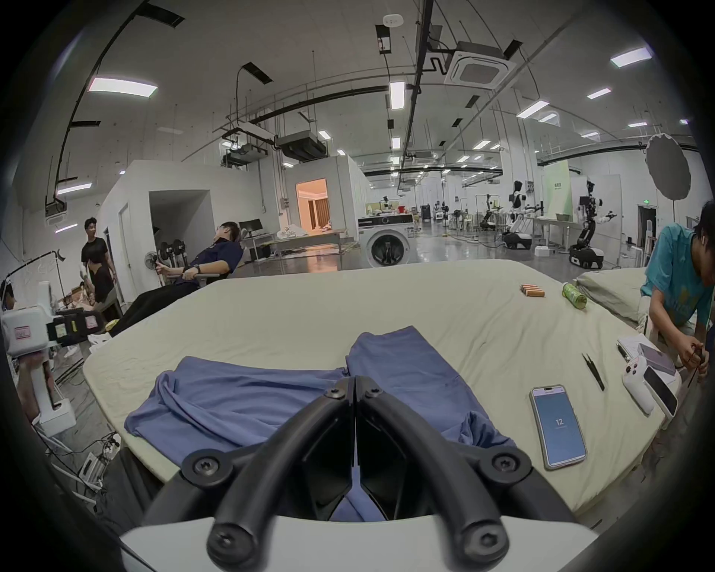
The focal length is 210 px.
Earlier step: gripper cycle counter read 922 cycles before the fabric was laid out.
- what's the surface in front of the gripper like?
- It's a table covered with a pale yellow-green cloth.
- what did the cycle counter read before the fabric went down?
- It read 922 cycles.
- What is the distance between the point at (318, 177) and the shirt at pixel (248, 399), measured point to point in meters? No need to be exact.
- 7.5 meters
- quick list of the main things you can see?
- blue fabric, phone, tweezers, green can, washing machine, people, black gripper
- Find out if the point at (228, 405) is farther than 0.61 meters from the camera
- no
- Along the viewing direction, how far away is the shirt at pixel (248, 399) in meters? No need to be exact.
- 0.3 meters
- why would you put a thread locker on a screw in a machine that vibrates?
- It helps keep the screw from working loose under vibration.
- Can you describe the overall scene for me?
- A black gripper is over a piece of blue fabric lying on a covered table, with a phone and a few small items off to the right. A person in a teal top is at the right edge and another in dark clothes is leaning back on the left. Behind the table there's a front-loading washing machine and a large bright room with robotic equipment.
